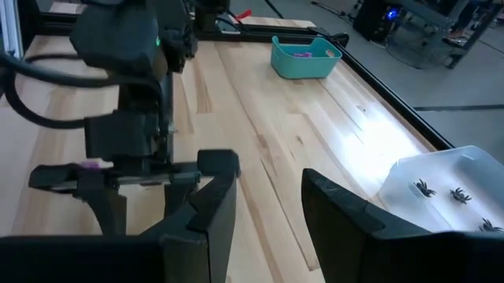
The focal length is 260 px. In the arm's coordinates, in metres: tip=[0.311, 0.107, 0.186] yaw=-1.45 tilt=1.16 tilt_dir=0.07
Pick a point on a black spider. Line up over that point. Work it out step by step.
Black spider: at (457, 193)
Spot straight below the gripper: below the image
Offset right in the image ≈ 0.349 m
Offset up in the image ≈ 0.163 m
Image right, in the arm's axes = (cos(yaw), sin(yaw)) = (cos(-1.45), sin(-1.45)) = (0.121, -0.993)
Image up, in the arm's axes = (-sin(yaw), cos(yaw)) = (0.993, 0.121)
Move = offset right · image right + offset up · image up = 0.349 · (0.121, -0.993) + 0.163 · (0.993, 0.121) = (0.204, -0.327) m
New position = tip + move = (0.311, 0.107) + (0.204, -0.327) = (0.515, -0.220) m
Distance to move = √(0.204² + (-0.327)²) = 0.385 m
Already lined up (within 0.02 m)? 0.385 ≥ 0.02, so no
